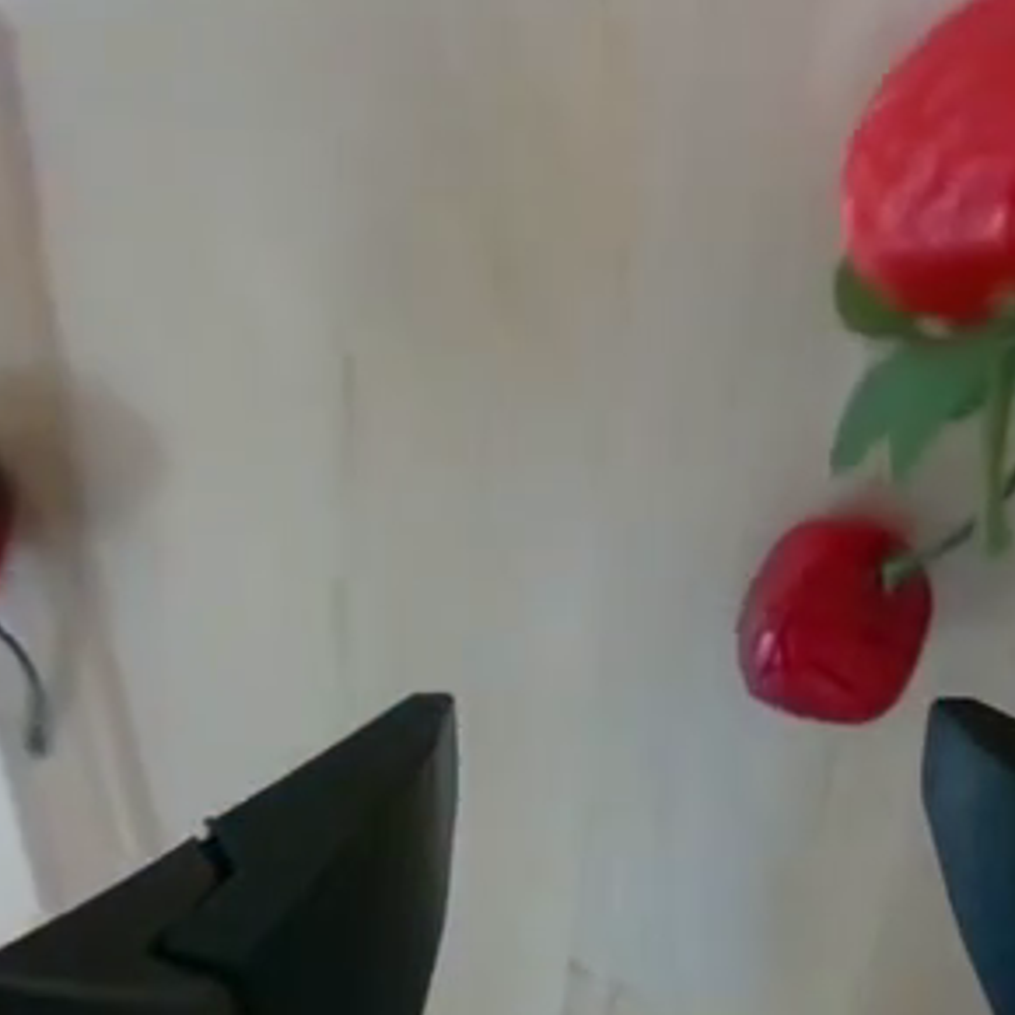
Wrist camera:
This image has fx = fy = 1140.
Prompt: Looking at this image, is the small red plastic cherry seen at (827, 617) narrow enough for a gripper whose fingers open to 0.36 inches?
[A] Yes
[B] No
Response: [B] No

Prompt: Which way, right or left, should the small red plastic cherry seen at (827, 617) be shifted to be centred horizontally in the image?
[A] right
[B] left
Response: [B] left

